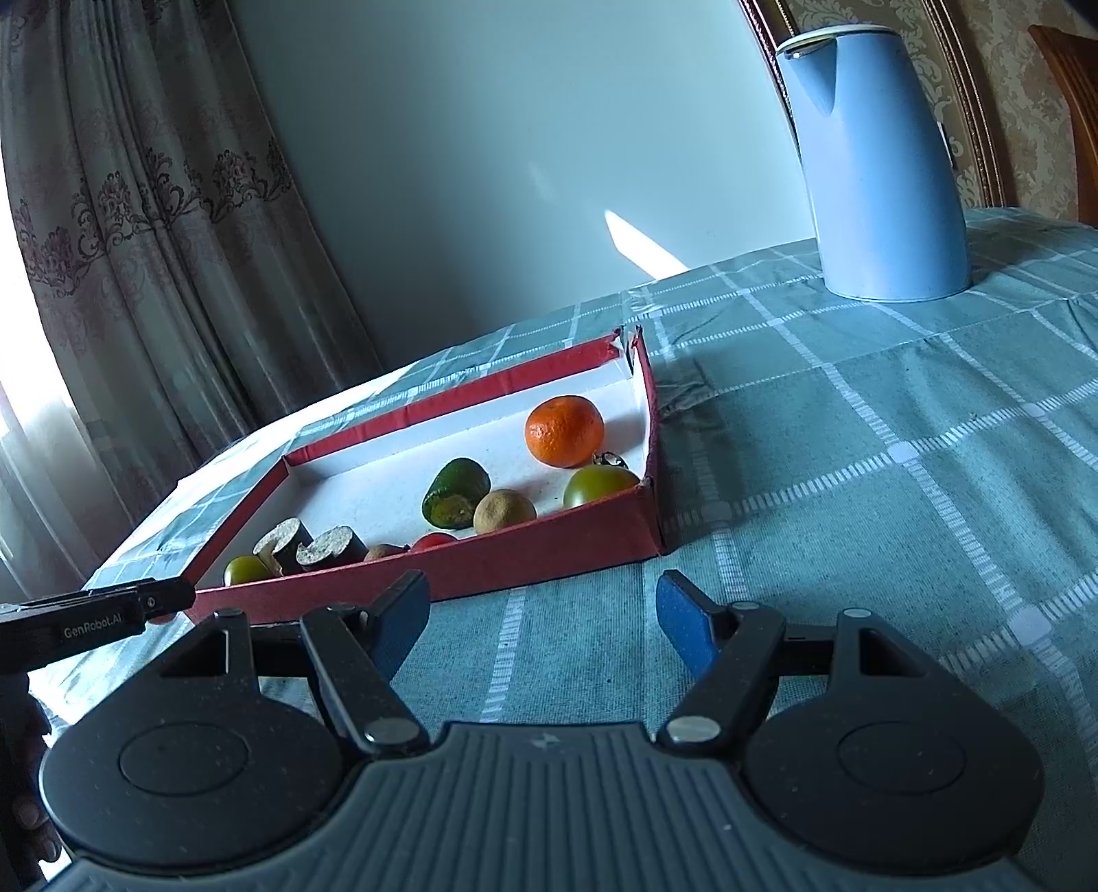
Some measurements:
If each object's y is its pixel distance from the top edge of the image, which is farther from zero, the orange near <566, 429> or the light blue kettle?
A) the orange
B) the light blue kettle
A) the orange
If the robot visits the light blue kettle first and then the orange near <566, 429>, which way does it travel between them, left or right?
A) right
B) left
B) left
If you widened the canvas to add room next to the orange near <566, 429> on the side away from the light blue kettle, which edge would you extend, right or left?
A) right
B) left
B) left
With y measured downward from the top of the image, whose center has the lower y number, the light blue kettle or the orange near <566, 429>?
A) the light blue kettle
B) the orange
A) the light blue kettle
